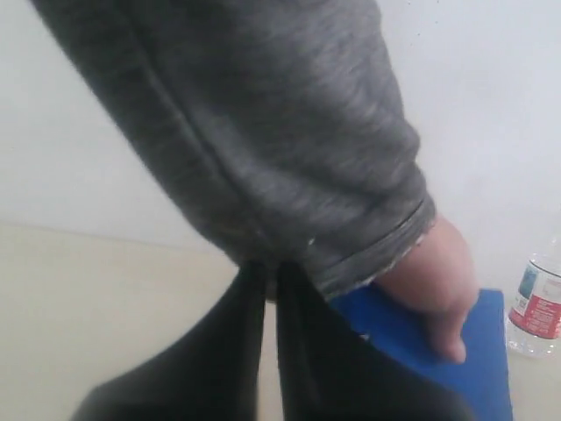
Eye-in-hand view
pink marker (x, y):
no pink marker visible
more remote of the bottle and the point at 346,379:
bottle
